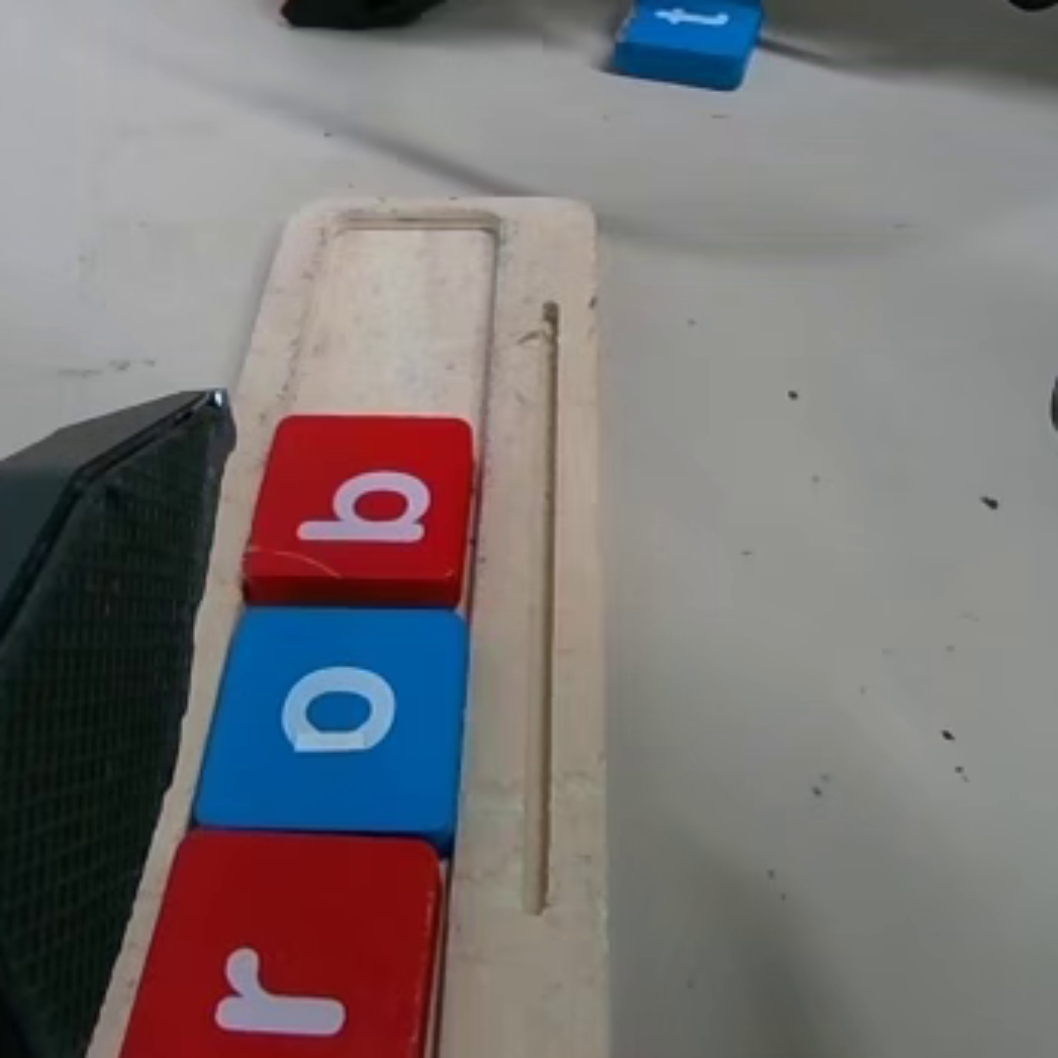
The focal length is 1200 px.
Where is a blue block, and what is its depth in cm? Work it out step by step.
Location: (338, 729)
Edge pixels: (221, 707), (462, 734)
Size in pixels = √((462 − 221)² + (734 − 707)²) = 243 px
Actual size ≈ 3.1 cm
Distance = focal length × actual size ÷ size in pixels = 1200 × 3.1 ÷ 243 = 15.3 cm
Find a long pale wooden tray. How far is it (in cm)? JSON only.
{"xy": [404, 304], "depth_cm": 22.1}
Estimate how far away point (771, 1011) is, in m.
0.135
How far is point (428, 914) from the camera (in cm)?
13.4
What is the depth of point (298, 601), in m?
0.168
